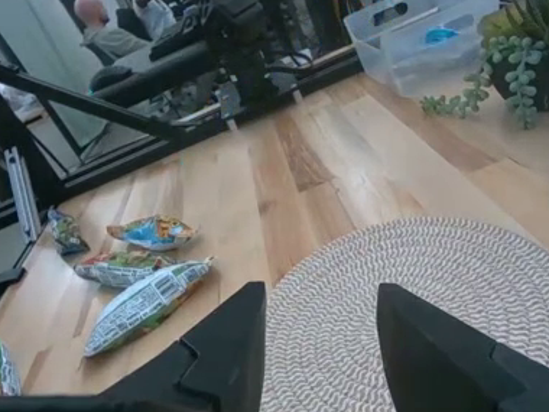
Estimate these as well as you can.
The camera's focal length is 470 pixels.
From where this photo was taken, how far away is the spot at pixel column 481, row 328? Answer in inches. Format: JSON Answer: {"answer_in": 9.6}
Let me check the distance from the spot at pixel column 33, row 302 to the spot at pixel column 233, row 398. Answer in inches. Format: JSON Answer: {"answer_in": 19.5}
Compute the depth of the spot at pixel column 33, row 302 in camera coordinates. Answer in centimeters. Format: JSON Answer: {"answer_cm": 49.0}
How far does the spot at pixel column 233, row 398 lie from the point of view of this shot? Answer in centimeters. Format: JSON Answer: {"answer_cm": 6.7}
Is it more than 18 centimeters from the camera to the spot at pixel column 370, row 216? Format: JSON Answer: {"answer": true}
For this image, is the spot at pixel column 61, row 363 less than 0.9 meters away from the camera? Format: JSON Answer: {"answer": true}
